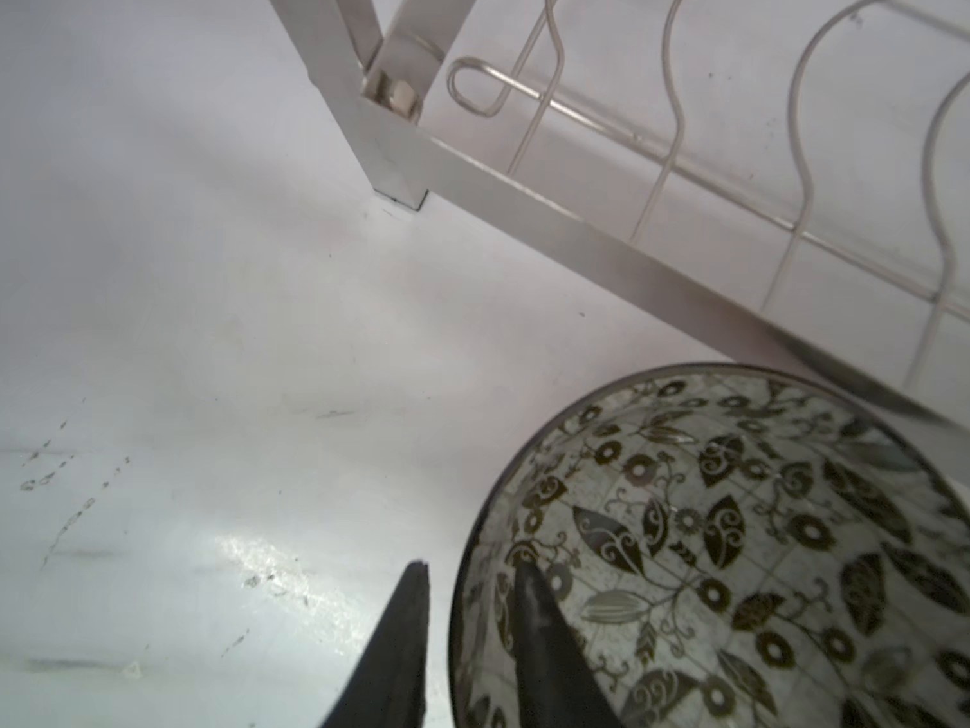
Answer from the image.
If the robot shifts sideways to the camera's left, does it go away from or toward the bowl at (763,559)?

Away from

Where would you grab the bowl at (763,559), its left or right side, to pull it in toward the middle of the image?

Left

